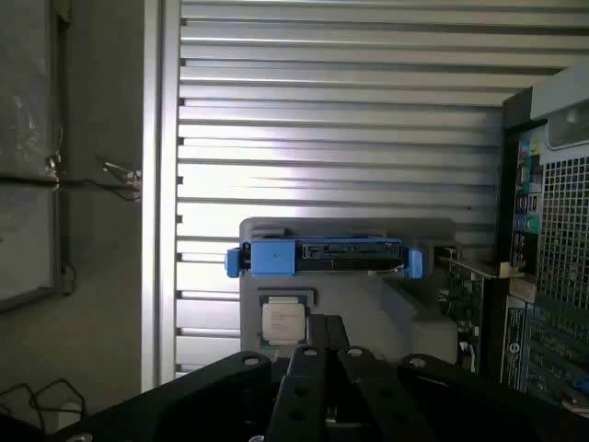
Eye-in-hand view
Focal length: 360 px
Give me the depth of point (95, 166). Somewhere near 1179mm.
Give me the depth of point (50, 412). Somewhere near 1248mm.
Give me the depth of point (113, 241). Somewhere near 1201mm.
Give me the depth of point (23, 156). Somewhere near 1008mm.
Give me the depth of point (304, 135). Somewhere near 368mm.
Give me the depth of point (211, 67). Somewhere near 366mm.
